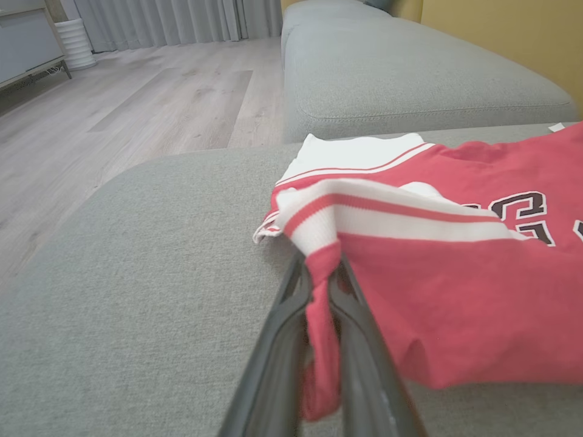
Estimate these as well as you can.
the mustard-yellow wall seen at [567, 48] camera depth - 55.5 cm
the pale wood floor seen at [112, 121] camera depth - 158.5 cm
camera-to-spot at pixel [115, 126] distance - 152.5 cm
